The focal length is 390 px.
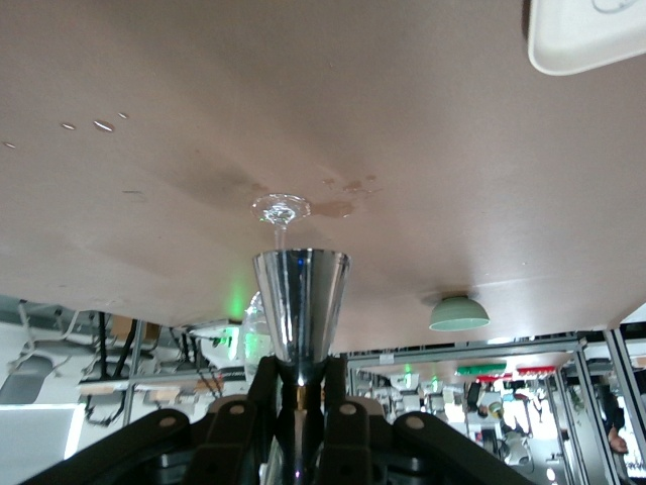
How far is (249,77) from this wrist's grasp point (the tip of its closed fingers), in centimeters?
22.1

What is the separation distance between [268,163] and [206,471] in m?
0.322

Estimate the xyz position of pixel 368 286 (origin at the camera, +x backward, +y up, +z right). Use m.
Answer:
(-0.777, -0.078, 0.085)

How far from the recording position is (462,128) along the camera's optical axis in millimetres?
342

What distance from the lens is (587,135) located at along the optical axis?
1.166 ft

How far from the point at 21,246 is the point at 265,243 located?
0.335 meters

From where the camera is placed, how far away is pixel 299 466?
136 mm

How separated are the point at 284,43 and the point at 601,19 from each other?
0.201 metres

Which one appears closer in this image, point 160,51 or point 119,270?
point 160,51

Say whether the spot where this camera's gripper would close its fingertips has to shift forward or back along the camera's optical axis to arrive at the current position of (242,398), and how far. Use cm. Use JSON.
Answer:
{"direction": "back", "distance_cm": 4.0}

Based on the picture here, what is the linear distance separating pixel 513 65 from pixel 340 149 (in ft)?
0.499

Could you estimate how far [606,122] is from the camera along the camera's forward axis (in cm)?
34.0

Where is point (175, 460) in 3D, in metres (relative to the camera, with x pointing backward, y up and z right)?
(-0.107, -0.059, -0.042)

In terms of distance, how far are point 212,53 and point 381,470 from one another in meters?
0.260

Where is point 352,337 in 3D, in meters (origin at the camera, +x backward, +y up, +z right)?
(-1.344, -0.313, 0.091)

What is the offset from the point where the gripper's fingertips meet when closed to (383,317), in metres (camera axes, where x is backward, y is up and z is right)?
(-0.898, -0.130, 0.164)

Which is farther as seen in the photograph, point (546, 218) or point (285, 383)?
point (546, 218)

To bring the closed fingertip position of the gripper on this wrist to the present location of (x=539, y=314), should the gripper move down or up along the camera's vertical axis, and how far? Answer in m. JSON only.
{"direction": "down", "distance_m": 0.133}

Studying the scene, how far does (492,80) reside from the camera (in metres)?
0.291

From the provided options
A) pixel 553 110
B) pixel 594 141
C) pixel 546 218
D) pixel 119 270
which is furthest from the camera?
pixel 119 270

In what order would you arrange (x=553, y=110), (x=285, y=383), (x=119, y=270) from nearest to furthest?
(x=285, y=383), (x=553, y=110), (x=119, y=270)

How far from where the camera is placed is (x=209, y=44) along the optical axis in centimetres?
25.3

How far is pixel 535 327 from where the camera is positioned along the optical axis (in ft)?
4.313

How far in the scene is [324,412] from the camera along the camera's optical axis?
0.131 metres

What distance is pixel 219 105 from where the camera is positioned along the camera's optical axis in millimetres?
304

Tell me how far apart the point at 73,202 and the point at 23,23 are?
23.5 cm

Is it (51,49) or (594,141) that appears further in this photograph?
(594,141)
